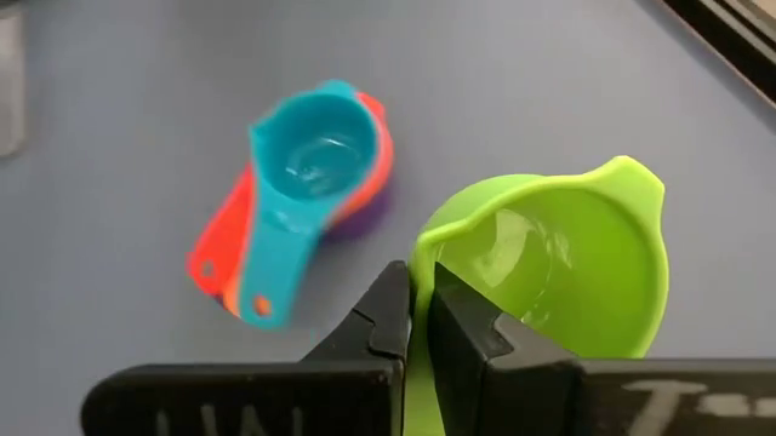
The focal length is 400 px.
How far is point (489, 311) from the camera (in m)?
0.076
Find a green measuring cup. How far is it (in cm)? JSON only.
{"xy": [548, 240], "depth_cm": 12.2}
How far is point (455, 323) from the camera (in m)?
0.074
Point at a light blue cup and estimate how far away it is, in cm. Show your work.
Location: (313, 141)
Edge pixels: (243, 272), (347, 83)
Size in pixels = sqrt((347 - 243)^2 + (272 - 83)^2) = 216 px
Physical size: about 12.1 cm
Depth = focal length * physical size / size in pixels = 400 * 12.1 / 216 = 22.4 cm
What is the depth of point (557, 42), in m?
0.296
